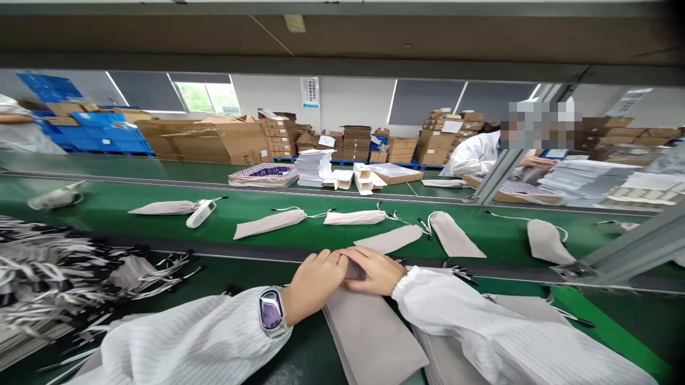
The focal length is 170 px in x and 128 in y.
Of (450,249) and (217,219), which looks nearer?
(450,249)

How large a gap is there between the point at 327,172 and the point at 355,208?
0.297m

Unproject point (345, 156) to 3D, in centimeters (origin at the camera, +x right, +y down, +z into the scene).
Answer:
(-2.3, -96.9, 326.9)

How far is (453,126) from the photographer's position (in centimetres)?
277.7

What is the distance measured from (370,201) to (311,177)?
27.3cm

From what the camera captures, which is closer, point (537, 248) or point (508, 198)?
point (537, 248)

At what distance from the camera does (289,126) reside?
3.178 m

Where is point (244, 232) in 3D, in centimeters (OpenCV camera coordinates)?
(-25.0, 12.3, 40.5)

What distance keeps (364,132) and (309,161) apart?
2670 mm

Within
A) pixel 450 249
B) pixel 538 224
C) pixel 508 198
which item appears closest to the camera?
pixel 450 249

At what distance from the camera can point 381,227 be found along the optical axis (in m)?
0.489

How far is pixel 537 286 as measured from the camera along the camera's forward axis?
304 mm

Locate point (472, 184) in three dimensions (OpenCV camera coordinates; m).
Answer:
(0.603, -0.059, 0.799)

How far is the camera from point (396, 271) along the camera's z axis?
254 millimetres

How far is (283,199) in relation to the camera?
60.8 cm

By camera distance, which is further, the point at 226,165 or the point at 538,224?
the point at 226,165

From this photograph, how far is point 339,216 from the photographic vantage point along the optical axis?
47.2 centimetres

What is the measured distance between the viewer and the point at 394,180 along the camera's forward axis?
0.767 metres

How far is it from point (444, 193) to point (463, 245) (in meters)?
0.464

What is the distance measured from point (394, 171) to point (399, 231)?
20.11 inches

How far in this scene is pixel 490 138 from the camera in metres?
0.876

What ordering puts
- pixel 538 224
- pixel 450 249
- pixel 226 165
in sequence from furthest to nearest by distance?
pixel 226 165
pixel 538 224
pixel 450 249

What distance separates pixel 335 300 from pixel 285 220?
0.266m
